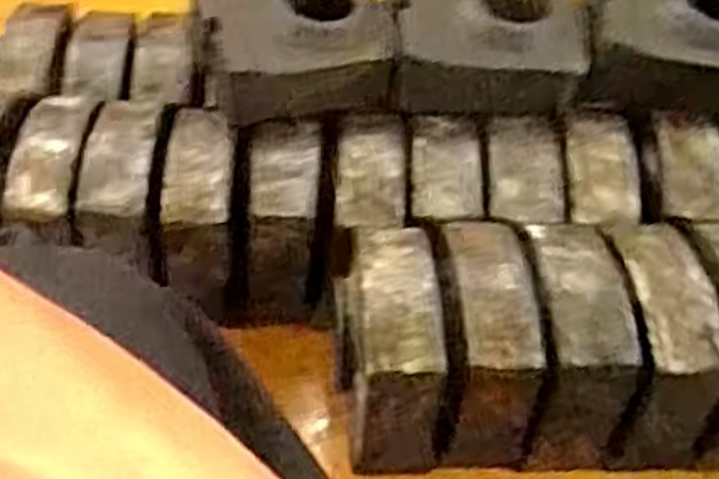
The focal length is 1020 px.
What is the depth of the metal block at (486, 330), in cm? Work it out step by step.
Edge pixels: (487, 222), (494, 467)
True size: about 21.7 cm
Size in pixels = sqrt((494 - 487)^2 + (467 - 222)^2) = 245 px
Depth = focal length * true size / size in pixels = 1020 * 21.7 / 245 = 90.3 cm
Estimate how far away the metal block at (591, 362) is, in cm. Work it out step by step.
Edge pixels: (584, 225), (585, 467)
True size: about 21.2 cm
Size in pixels = sqrt((585 - 584)^2 + (467 - 225)^2) = 242 px
Depth = focal length * true size / size in pixels = 1020 * 21.2 / 242 = 89.4 cm
